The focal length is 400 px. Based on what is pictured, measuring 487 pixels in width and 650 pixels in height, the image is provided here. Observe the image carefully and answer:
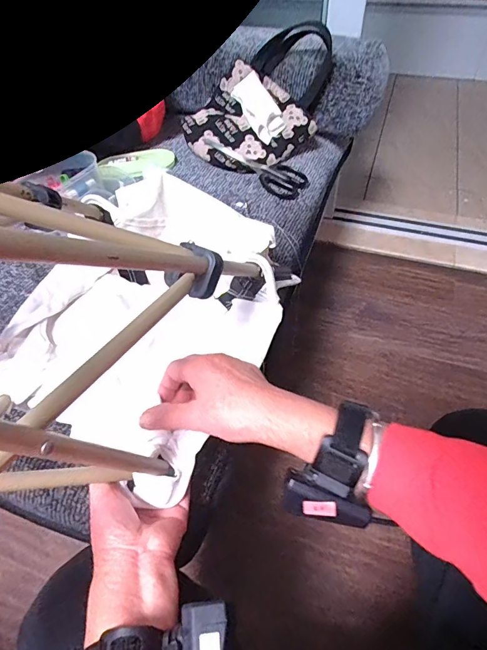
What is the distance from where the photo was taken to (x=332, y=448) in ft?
0.938

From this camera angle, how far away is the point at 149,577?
0.285 meters

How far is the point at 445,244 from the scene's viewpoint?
3.626 feet

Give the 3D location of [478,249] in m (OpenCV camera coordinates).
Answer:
(0.651, -0.209, 1.099)

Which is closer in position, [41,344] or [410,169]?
[41,344]

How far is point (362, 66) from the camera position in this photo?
69.4 cm

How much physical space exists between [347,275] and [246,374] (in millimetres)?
825

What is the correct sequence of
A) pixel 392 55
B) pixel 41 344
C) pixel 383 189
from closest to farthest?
pixel 41 344
pixel 383 189
pixel 392 55

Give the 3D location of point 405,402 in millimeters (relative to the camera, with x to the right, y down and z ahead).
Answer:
(348, 167, 853)

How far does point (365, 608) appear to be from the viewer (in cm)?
63.8

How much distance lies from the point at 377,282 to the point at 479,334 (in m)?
0.272

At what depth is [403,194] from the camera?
4.194 ft

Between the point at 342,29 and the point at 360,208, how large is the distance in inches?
18.85

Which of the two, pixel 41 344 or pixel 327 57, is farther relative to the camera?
pixel 327 57

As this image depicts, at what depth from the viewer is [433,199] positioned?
4.176ft

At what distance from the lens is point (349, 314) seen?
1.009 m

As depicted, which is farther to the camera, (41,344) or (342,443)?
(41,344)

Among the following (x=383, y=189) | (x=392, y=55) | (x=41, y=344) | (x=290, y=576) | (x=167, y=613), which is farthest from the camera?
(x=392, y=55)

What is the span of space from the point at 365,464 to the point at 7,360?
1.160 feet

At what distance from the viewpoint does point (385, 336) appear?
955 millimetres

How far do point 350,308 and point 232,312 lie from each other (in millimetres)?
610

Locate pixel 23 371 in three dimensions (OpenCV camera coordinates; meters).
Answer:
(-0.226, 0.048, 0.408)

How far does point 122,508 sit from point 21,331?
23.2cm
